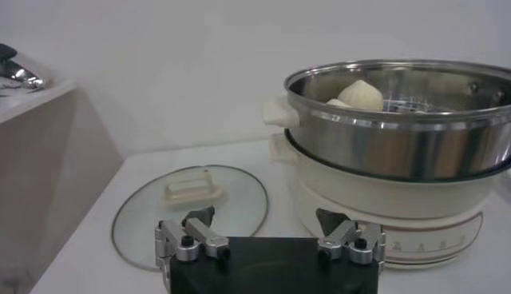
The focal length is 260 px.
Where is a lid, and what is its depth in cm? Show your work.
Position in the image: (194, 188)
Opposite edges: (111, 240), (262, 185)
Apparent size = sqrt((262 - 111)^2 + (240 - 185)^2) = 161 px
Actual size ≈ 28.3 cm
Depth = focal length * actual size / apparent size = 260 * 28.3 / 161 = 45.7 cm
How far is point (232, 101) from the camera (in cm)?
67.8
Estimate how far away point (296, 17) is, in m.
0.59
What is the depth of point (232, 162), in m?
0.63
